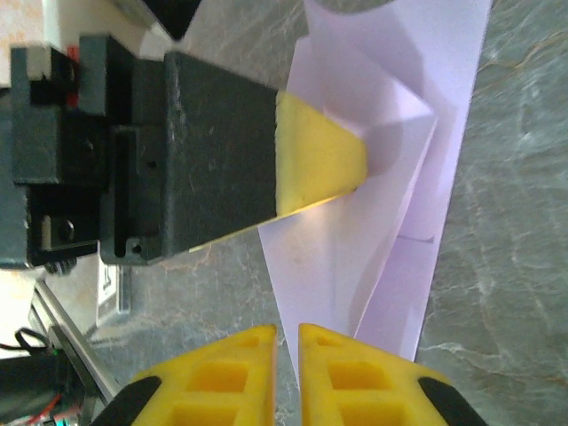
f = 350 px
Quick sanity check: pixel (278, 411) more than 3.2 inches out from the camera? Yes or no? yes
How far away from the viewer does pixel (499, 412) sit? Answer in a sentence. The depth of pixel (499, 412) is 3.8 inches.
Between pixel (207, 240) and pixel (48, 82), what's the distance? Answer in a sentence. Taking depth into account, pixel (207, 240) and pixel (48, 82) are 2.3 inches apart.
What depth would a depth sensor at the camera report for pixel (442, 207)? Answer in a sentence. Along the camera's viewing axis, pixel (442, 207) is 4.6 inches out.
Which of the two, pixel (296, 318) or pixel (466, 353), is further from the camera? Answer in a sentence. Of the two, pixel (296, 318) and pixel (466, 353), the farther is pixel (296, 318).
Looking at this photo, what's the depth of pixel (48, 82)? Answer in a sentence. Pixel (48, 82) appears at a camera distance of 3.6 inches.
